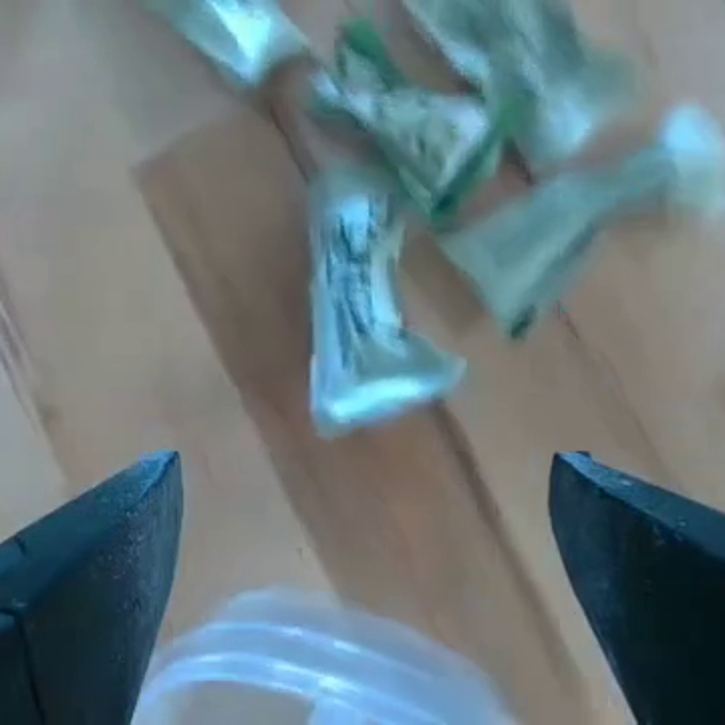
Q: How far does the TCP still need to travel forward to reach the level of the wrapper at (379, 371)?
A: Approximately 3.1 cm
